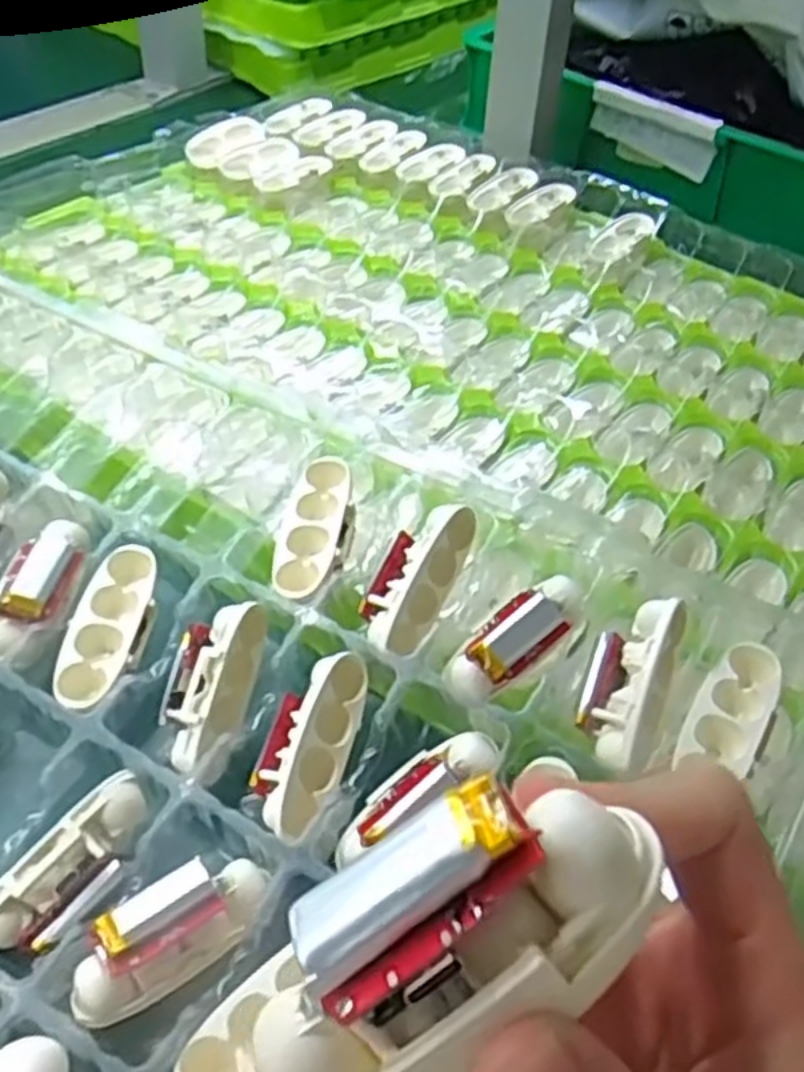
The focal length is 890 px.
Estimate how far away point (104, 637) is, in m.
0.326
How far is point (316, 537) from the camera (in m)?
0.342
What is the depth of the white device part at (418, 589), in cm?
33.9
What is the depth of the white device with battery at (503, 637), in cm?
31.9
